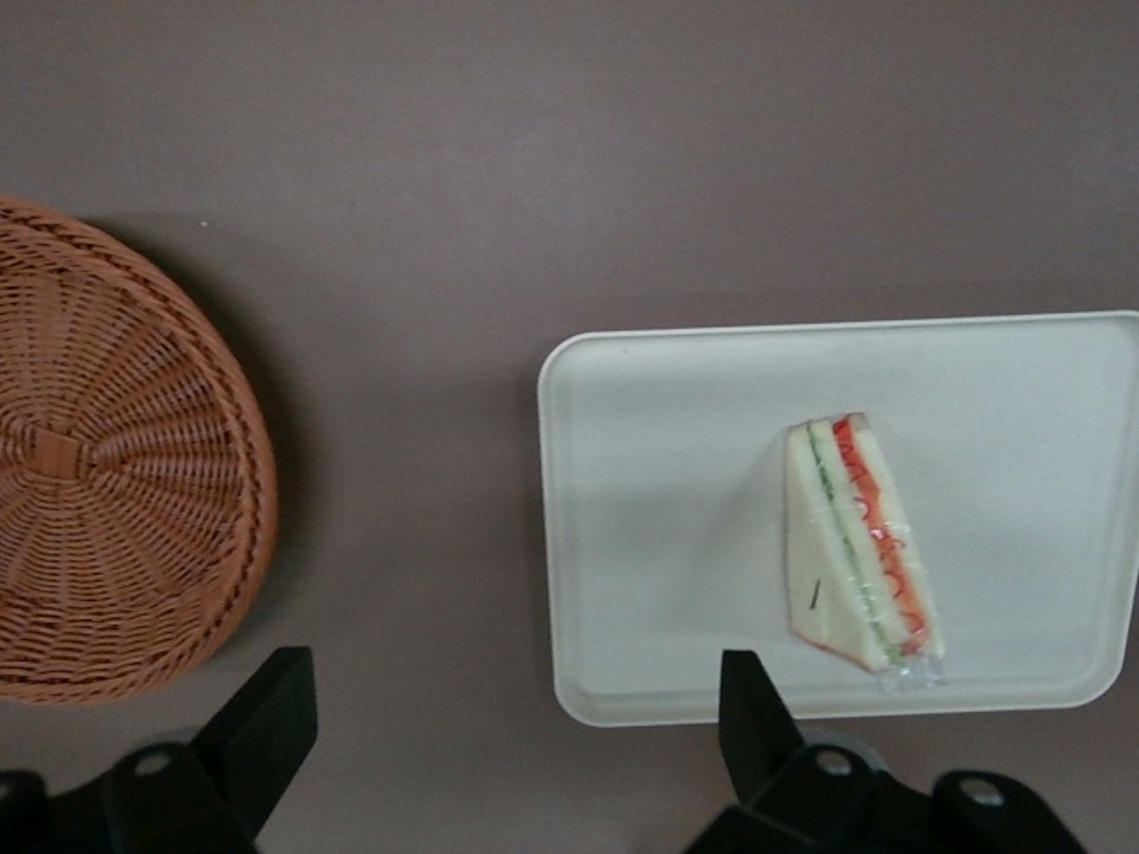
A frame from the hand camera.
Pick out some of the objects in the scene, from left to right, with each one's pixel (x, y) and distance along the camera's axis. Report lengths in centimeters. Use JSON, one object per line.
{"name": "brown wicker basket", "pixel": [137, 479], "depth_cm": 41.9}
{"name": "wrapped sandwich", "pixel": [858, 584], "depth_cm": 36.3}
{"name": "white rectangular tray", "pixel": [1011, 443], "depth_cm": 42.5}

